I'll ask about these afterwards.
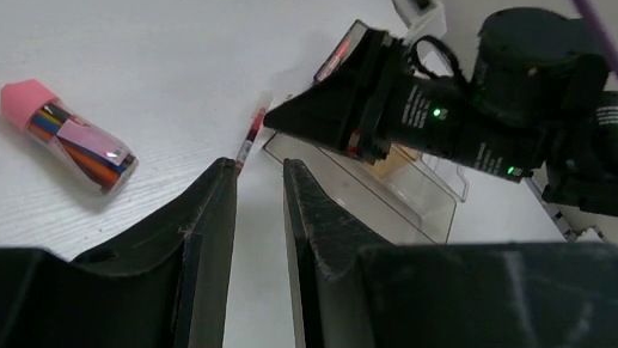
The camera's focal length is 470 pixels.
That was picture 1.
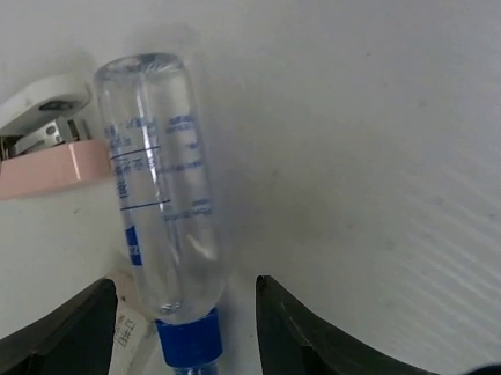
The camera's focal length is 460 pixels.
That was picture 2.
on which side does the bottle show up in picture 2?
left
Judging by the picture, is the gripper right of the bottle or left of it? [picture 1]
right
